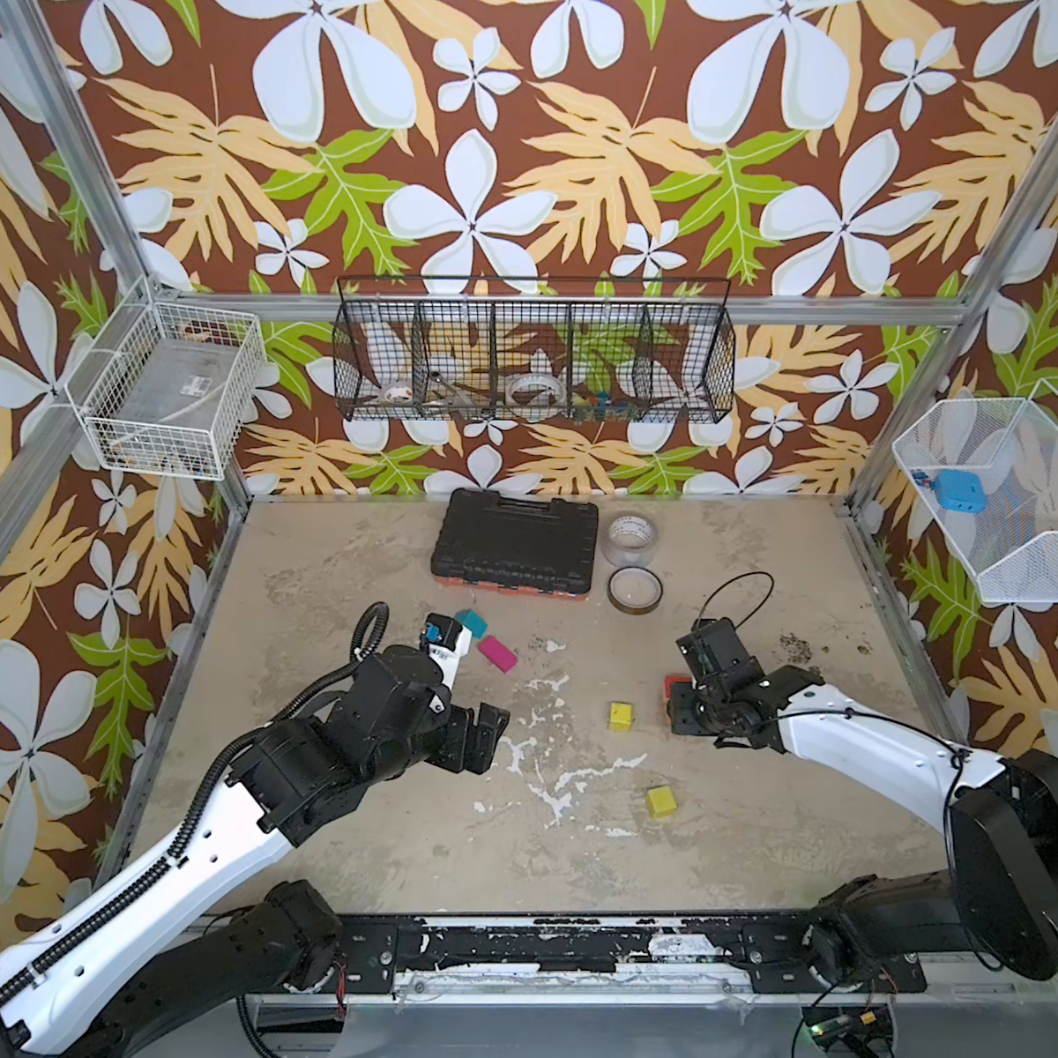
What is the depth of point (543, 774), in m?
0.898
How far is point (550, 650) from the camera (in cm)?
102.2
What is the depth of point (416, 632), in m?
1.042
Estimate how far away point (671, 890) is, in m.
0.811
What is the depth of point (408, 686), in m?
0.522
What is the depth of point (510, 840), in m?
0.847
